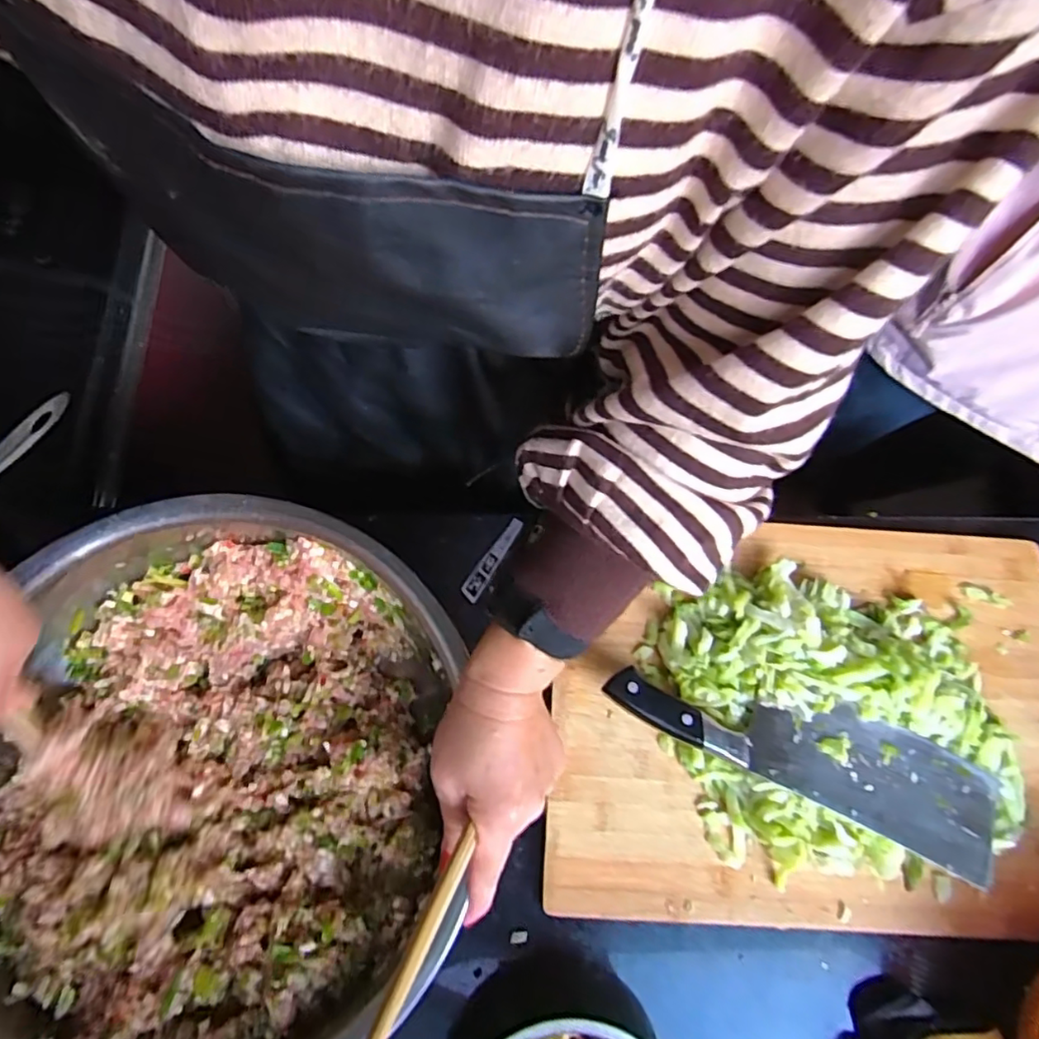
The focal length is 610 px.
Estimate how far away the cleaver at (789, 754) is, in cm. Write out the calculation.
Endpoints: (610, 676), (993, 868)
Real size: about 31.8 cm
Size in pixels = sqrt((993 - 610)^2 + (868 - 676)^2) = 428 px
Distance from the camera = focal length * real size / size in pixels = 610 * 31.8 / 428 = 45.3 cm
